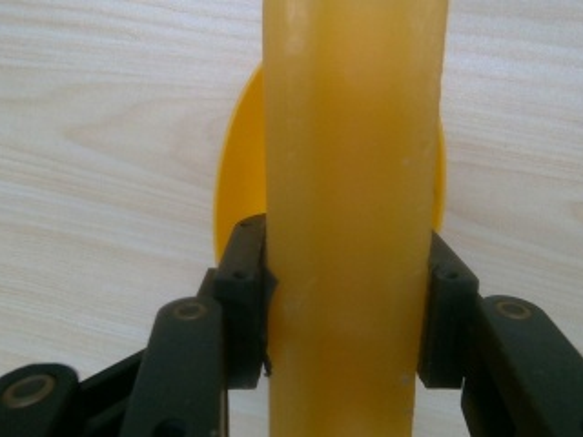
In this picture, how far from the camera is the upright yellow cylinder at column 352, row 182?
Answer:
Roughly 7.0 cm.
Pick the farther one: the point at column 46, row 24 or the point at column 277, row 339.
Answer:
The point at column 46, row 24.
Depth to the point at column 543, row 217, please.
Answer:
Roughly 17.9 cm.
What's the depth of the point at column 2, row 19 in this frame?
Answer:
Roughly 19.3 cm.
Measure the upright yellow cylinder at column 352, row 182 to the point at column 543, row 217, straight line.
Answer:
Roughly 15.1 cm.
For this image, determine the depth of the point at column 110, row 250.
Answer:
Roughly 21.1 cm.
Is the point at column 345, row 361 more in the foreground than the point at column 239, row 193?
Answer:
Yes.
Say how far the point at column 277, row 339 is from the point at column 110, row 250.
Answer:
Roughly 16.0 cm.
